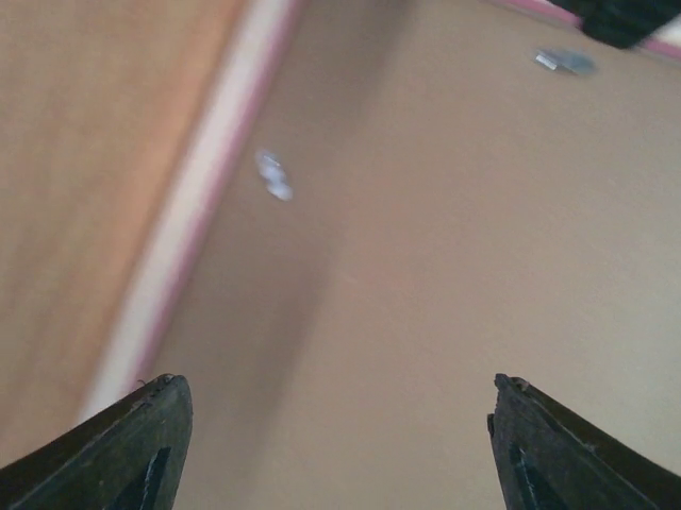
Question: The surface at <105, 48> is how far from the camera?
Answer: 21.1 centimetres

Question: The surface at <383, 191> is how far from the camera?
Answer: 18.4 centimetres

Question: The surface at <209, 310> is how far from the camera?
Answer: 19.6 centimetres

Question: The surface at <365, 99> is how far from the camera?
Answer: 18.6 centimetres

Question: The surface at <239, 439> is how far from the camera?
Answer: 19.3 centimetres

